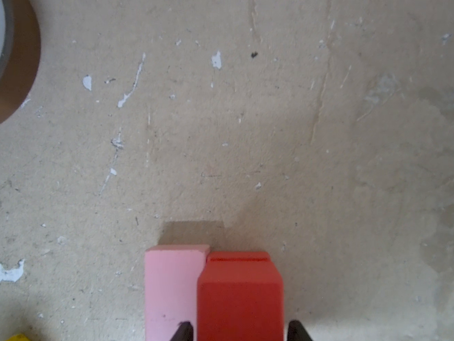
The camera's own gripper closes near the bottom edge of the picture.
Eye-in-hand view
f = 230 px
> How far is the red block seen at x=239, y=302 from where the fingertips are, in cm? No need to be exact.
3
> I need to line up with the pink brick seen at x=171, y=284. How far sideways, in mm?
left 30
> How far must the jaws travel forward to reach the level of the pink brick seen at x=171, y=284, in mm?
20
